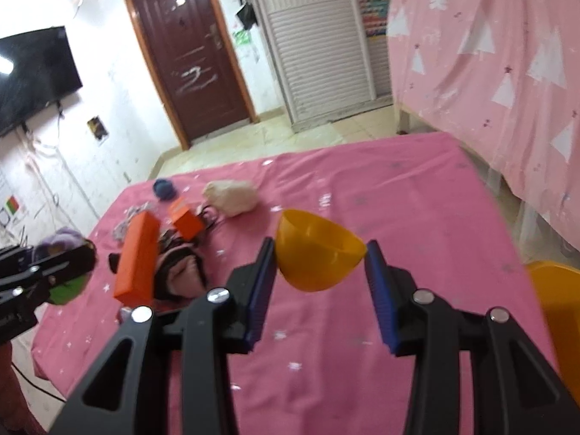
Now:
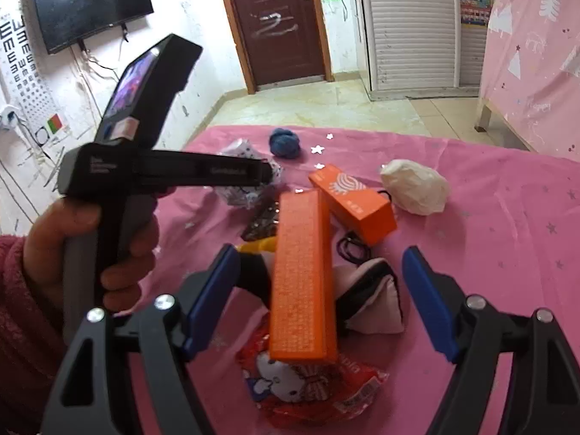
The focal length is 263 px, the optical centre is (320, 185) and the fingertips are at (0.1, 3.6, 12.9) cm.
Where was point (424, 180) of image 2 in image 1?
[221, 191]
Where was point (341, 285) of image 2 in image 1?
[156, 266]
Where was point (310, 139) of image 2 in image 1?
[183, 182]
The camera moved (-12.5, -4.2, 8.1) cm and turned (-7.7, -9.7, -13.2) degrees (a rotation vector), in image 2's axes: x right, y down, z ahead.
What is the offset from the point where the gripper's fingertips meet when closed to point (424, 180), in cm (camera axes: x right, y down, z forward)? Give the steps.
Same point in image 1: (221, 191)
Lens distortion: too large to triangulate
Depth by eye ≈ 18.0 cm
Right of the camera ≈ 7.6 cm
Down from the camera ≈ -0.3 cm
From the fingertips = (right, down, depth) - fingertips = (7.6, -0.3, 18.0) - (0.1, 3.6, 12.9) = (7.5, -3.9, 5.1) cm
Between the fingers? no
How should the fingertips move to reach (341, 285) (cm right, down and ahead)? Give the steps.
Same point in image 1: (156, 266)
Lens distortion: too large to triangulate
Depth by eye ≈ 13.0 cm
Right of the camera ≈ 1.1 cm
Down from the camera ≈ 5.2 cm
From the fingertips = (right, down, depth) - fingertips = (1.1, 5.2, 13.0) - (0.1, 3.6, 12.9) = (1.0, 1.6, 0.1) cm
Between the fingers? maybe
